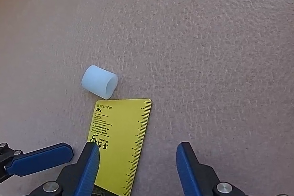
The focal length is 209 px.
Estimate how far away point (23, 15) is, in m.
0.29
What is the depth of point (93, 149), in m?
0.11
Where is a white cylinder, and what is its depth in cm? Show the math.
Pixel: (99, 82)
Endpoints: (93, 93), (105, 69)
Apparent size = sqrt((105 - 93)**2 + (93 - 69)**2) = 27 px
Actual size ~ 2.1 cm
Depth = focal length * actual size / apparent size = 209 * 2.1 / 27 = 16.3 cm
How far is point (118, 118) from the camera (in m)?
0.16
